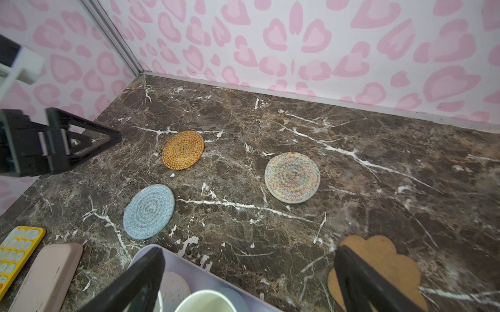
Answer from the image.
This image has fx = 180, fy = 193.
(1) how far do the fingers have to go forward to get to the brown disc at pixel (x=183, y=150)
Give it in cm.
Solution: 32.8
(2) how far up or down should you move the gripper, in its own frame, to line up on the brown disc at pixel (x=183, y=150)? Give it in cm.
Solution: 9.4 down
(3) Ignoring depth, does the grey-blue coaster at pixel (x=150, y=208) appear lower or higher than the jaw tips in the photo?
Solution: higher
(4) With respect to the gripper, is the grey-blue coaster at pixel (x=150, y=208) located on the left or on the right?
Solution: left
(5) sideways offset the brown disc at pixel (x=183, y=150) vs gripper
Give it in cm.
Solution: 15.4 to the left
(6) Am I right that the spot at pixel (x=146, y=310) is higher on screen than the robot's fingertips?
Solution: no
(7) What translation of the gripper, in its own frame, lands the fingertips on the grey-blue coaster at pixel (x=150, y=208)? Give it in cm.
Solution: 19.9 to the left, then 16.7 down, then 21.9 forward
